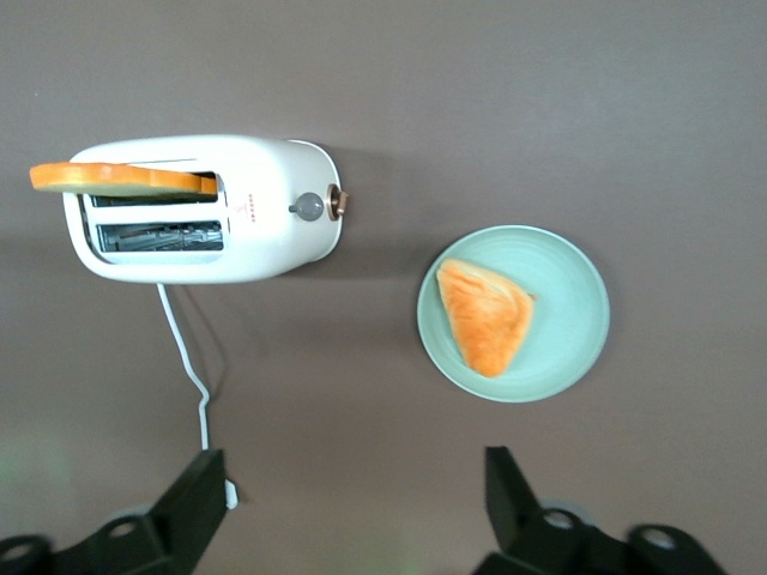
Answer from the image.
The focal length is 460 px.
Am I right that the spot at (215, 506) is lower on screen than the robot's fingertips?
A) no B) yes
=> B) yes
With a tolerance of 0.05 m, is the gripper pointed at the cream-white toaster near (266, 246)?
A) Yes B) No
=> B) No
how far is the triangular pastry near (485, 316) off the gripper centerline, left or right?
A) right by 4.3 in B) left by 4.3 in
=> A) right by 4.3 in
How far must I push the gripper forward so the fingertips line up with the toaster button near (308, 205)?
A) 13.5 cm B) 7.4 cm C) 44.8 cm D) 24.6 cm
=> D) 24.6 cm
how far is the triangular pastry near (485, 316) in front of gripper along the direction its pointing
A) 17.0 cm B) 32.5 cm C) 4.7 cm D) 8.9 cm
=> B) 32.5 cm
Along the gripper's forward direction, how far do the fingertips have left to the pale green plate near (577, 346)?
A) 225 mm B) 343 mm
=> B) 343 mm
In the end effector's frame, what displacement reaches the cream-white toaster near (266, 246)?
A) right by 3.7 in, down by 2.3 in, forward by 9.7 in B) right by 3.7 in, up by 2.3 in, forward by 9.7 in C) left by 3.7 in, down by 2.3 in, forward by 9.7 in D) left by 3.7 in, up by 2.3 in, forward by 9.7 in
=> D) left by 3.7 in, up by 2.3 in, forward by 9.7 in
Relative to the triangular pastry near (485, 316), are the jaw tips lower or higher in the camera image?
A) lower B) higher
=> A) lower
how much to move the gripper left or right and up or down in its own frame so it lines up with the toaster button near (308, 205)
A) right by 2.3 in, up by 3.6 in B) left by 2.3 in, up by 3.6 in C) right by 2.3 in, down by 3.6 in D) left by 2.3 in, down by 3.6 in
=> B) left by 2.3 in, up by 3.6 in
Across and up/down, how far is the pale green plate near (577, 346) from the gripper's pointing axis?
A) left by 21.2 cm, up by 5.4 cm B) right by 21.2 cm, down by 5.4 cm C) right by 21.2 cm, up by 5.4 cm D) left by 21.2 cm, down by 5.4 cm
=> B) right by 21.2 cm, down by 5.4 cm
